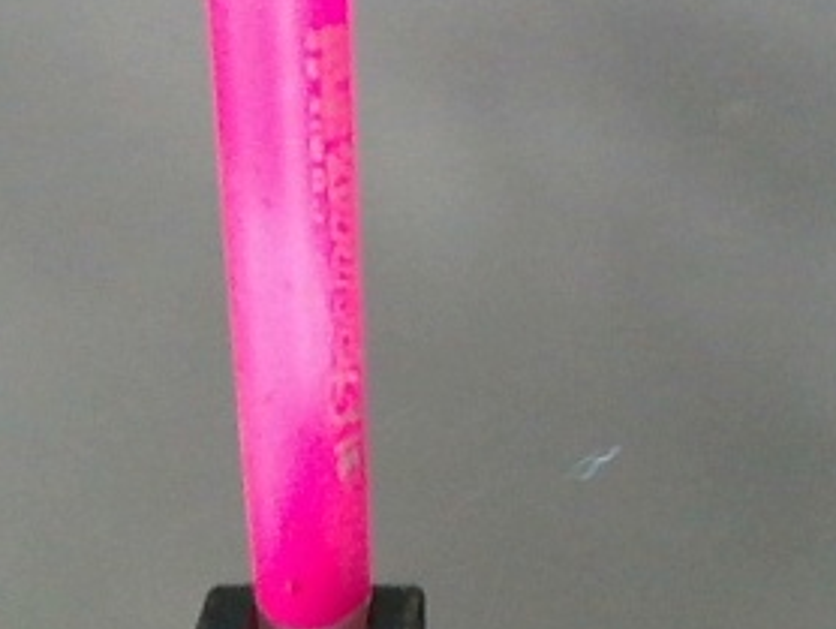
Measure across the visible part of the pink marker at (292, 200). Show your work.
Real size: about 1.4 cm
Opposite edges: (224, 204), (357, 198)
Apparent size = sqrt((357 - 224)^2 + (204 - 198)^2) = 133 px
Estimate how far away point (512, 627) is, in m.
0.363
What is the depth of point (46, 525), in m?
0.371
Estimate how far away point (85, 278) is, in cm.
33.0
